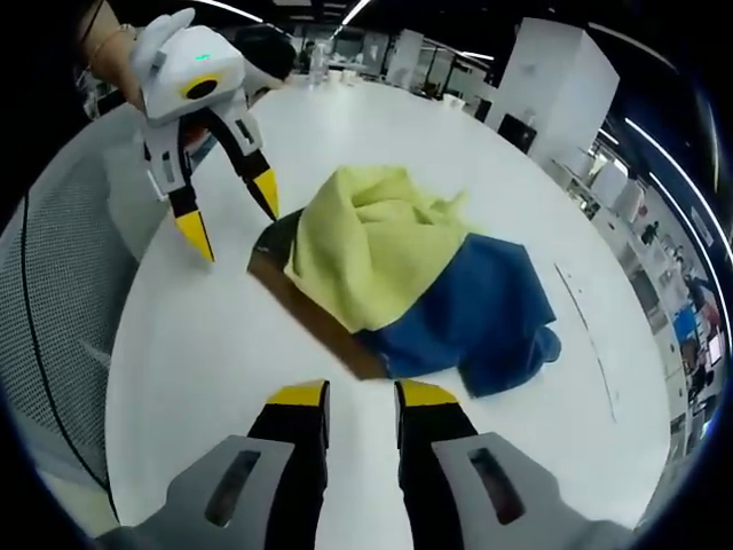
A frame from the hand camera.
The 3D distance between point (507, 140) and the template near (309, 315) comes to 284.7 centimetres.
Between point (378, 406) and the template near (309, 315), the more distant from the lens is the template near (309, 315).
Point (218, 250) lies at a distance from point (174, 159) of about 10.0 centimetres.
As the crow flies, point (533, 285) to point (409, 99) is 127.6 centimetres.
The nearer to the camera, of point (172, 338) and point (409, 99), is point (172, 338).
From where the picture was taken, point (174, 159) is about 12.9 centimetres away.
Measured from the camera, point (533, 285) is 14.7 centimetres away.
